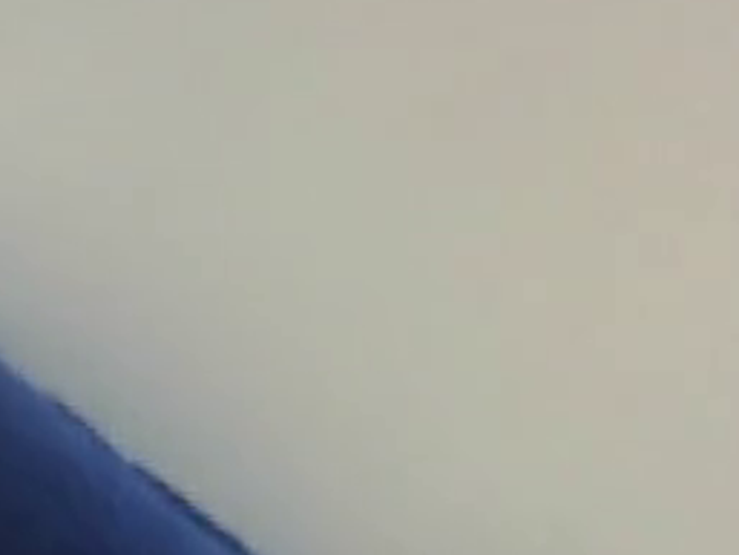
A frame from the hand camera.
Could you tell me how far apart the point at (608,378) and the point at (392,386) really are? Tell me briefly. The straight-line distance between the point at (608,378) and the point at (392,386) is 1.1 in.
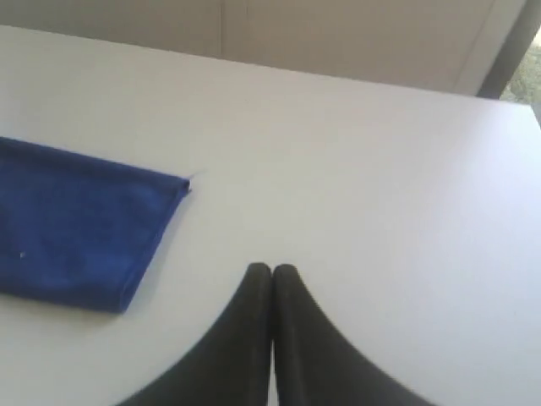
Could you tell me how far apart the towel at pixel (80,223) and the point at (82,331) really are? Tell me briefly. The straight-line distance between the towel at pixel (80,223) and the point at (82,331) is 4.2 in.
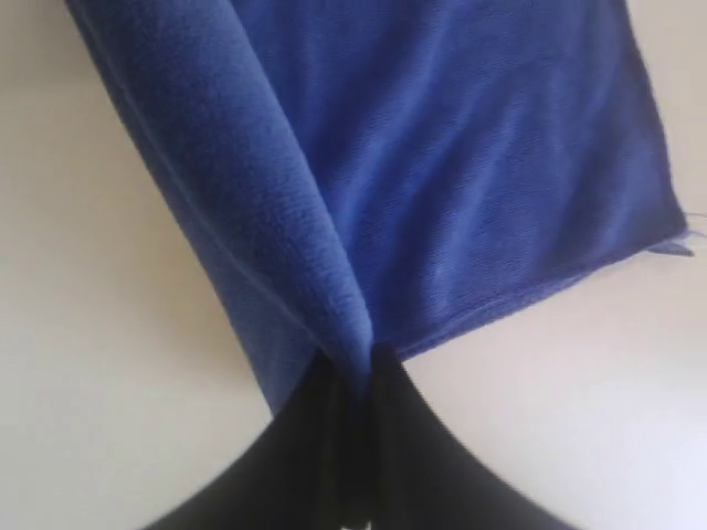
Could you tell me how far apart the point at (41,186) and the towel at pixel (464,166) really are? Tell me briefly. The straight-line distance between the point at (41,186) and the towel at pixel (464,166) is 6.4 in.
